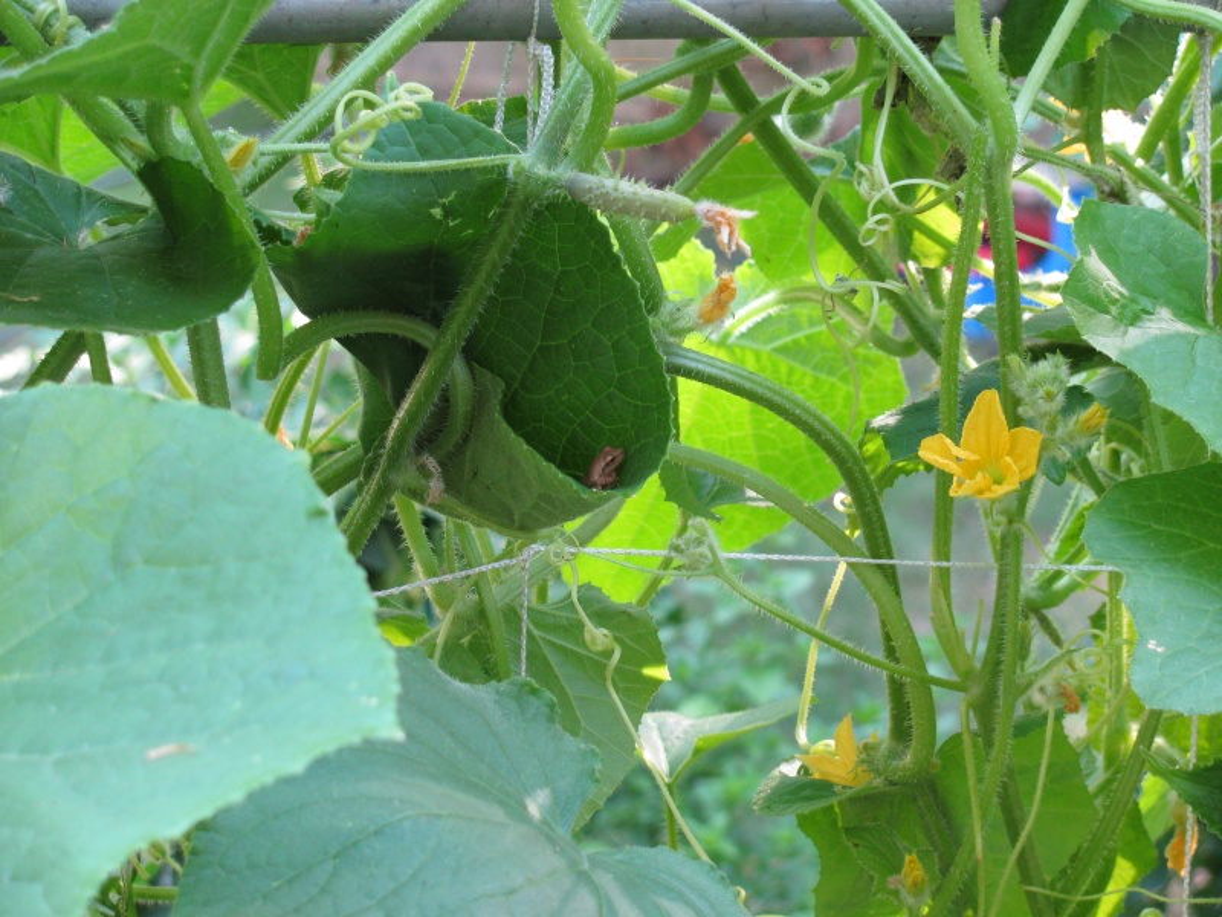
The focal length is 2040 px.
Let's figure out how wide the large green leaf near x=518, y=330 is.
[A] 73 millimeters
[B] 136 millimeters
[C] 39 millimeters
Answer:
B
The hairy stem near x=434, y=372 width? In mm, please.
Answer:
8 millimeters
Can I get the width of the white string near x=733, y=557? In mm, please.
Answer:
2 millimeters
